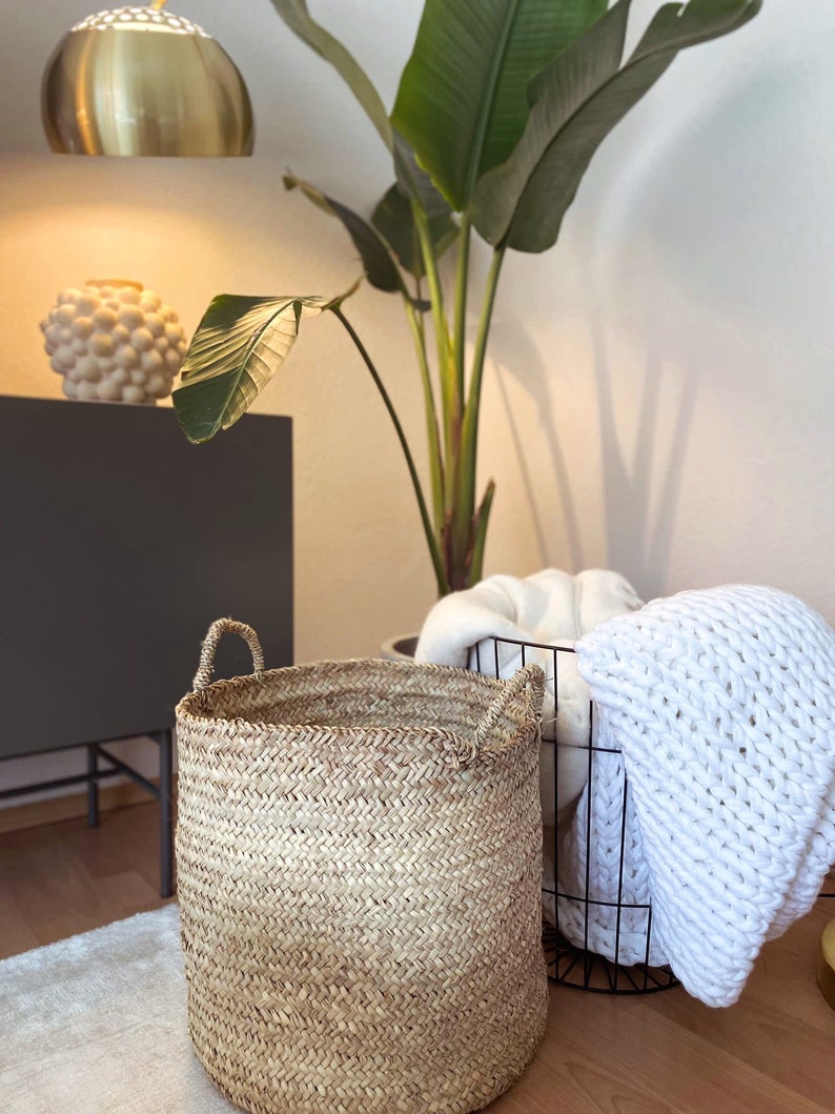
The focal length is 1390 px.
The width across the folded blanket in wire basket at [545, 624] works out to 0.28 m.
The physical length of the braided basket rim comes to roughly 0.41 m.
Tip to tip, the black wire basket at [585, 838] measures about 0.43 m.
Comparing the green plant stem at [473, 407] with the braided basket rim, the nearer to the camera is the braided basket rim.
